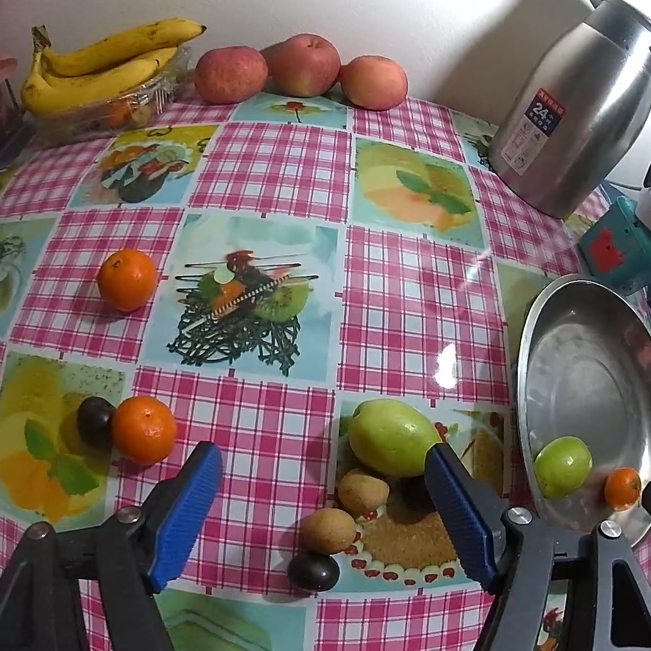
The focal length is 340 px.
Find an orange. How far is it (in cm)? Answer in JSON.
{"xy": [142, 423], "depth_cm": 15.3}
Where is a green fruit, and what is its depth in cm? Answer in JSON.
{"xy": [390, 435], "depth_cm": 16.1}
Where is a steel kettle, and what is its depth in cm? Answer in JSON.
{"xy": [542, 136], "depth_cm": 22.3}
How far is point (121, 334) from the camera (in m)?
0.195
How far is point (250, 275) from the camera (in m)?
0.219
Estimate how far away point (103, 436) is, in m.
0.159
